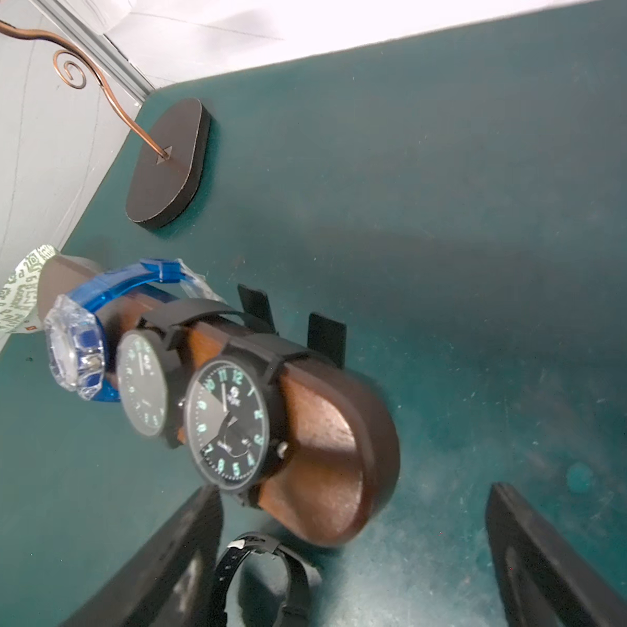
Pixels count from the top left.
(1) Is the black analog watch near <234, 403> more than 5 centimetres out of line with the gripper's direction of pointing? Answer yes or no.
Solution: no
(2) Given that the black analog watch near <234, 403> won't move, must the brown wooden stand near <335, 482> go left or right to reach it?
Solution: left
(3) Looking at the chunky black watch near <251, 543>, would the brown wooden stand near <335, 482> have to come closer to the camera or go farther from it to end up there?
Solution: farther
